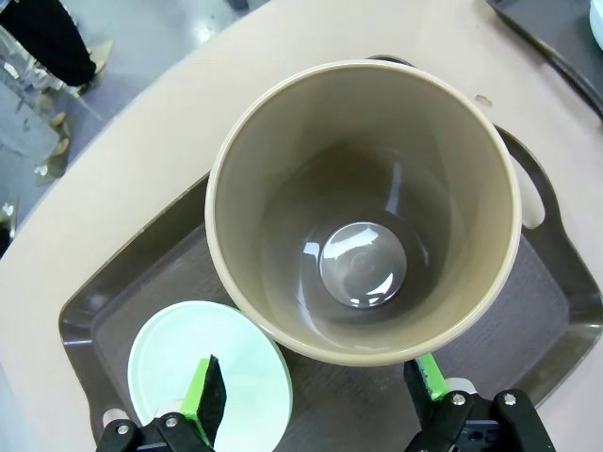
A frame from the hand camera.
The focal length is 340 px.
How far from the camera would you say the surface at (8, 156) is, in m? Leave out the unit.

1.669

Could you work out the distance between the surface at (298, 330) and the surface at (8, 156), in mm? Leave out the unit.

2585

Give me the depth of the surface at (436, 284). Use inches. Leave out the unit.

5.4

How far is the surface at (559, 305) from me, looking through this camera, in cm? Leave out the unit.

20.7

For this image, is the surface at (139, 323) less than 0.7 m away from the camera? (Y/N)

Y.

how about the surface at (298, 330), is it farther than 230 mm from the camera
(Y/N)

N.

